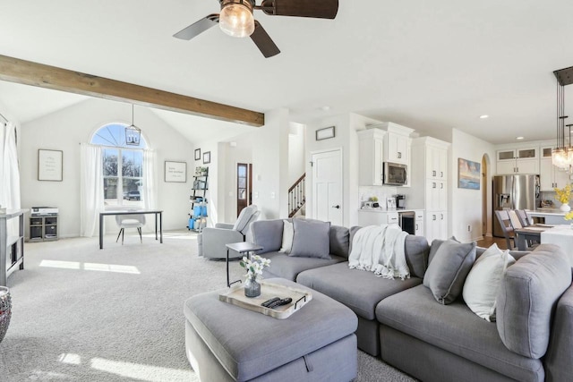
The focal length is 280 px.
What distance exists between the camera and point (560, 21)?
239 cm

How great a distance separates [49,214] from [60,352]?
228 inches

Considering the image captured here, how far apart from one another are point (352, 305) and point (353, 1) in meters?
2.35

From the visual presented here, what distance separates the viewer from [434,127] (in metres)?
6.21

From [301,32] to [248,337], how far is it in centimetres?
257

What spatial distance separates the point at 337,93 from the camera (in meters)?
4.23

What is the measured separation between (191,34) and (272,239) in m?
2.31

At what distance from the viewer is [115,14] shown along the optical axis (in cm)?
238

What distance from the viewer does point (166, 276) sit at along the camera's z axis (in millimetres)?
3834

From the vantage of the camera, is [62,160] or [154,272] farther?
[62,160]

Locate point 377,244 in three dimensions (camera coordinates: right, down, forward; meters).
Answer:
(0.87, 0.51, 2.63)

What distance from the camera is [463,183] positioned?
6.77m

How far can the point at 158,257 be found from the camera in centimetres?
494

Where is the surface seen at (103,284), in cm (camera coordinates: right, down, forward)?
(-234, 119, 353)

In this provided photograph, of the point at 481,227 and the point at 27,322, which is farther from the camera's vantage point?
the point at 481,227

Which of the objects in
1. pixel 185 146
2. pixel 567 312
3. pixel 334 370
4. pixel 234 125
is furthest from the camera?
pixel 185 146

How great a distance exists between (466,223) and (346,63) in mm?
5821

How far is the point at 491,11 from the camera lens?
2256 mm

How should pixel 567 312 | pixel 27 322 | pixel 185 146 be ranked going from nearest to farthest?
pixel 567 312, pixel 27 322, pixel 185 146

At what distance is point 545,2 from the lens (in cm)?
214

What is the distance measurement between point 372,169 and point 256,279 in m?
3.83

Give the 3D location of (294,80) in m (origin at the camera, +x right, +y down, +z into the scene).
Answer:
(0.10, -1.51, 3.75)

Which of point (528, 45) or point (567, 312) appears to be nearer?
point (567, 312)
